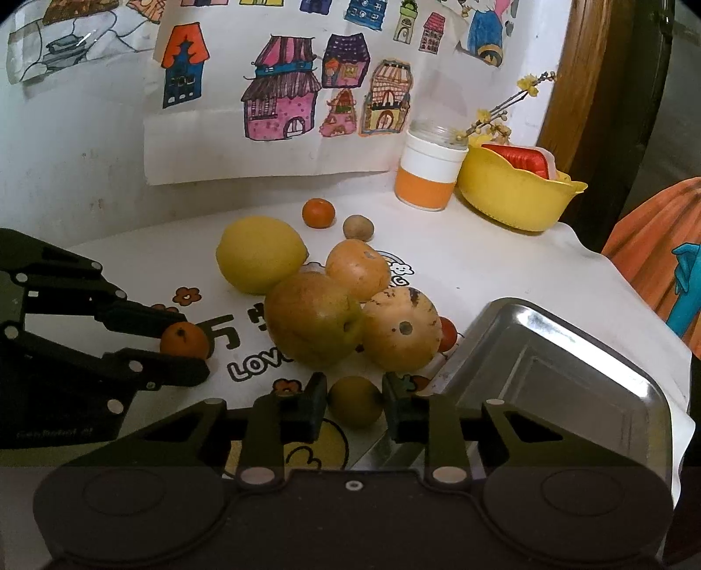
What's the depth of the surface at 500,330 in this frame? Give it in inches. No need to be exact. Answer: The depth is 10 inches.
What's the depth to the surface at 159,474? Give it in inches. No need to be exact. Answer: Roughly 2 inches.
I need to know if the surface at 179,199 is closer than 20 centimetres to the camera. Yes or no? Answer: no
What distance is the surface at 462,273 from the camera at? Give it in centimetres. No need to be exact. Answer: 31 centimetres, roughly.
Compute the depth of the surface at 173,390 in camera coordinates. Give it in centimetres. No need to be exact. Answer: The camera is 16 centimetres from the surface at 173,390.
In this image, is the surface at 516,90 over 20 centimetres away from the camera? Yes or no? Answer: yes
